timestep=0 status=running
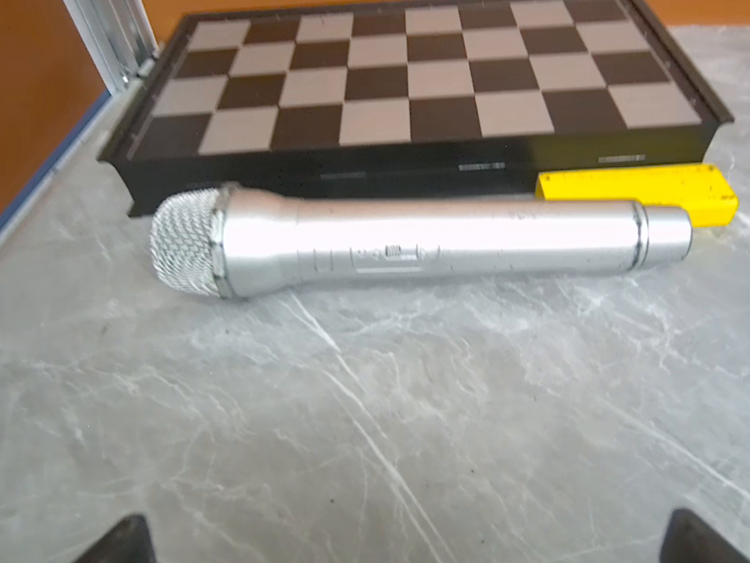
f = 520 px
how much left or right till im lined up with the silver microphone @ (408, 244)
Left: 0.1 cm.
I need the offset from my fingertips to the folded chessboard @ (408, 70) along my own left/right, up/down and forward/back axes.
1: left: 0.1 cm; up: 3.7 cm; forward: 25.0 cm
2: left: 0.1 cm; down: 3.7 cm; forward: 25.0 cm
1
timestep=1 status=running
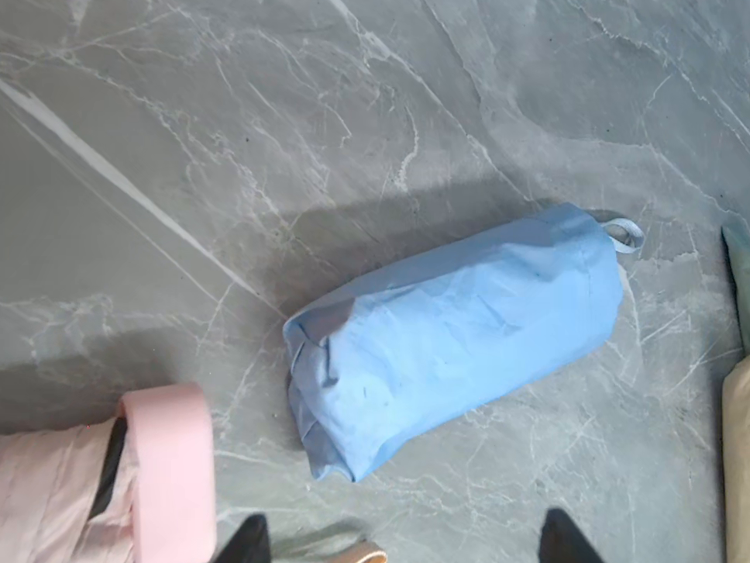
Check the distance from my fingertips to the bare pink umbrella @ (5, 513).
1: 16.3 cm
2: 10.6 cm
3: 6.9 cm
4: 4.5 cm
2
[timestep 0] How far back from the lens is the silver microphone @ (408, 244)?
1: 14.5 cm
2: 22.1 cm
2
